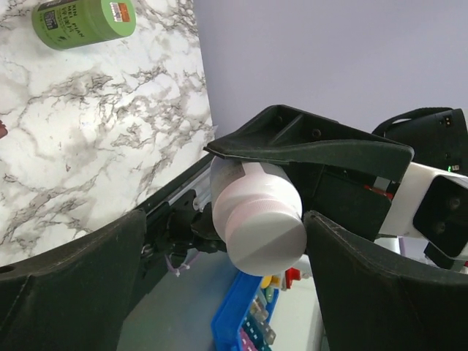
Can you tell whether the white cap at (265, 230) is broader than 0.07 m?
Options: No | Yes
No
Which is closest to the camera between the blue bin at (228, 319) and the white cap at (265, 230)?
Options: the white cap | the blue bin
the white cap
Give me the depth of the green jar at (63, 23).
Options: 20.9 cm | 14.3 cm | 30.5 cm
30.5 cm
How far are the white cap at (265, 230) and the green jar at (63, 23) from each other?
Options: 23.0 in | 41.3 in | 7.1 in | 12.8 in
12.8 in
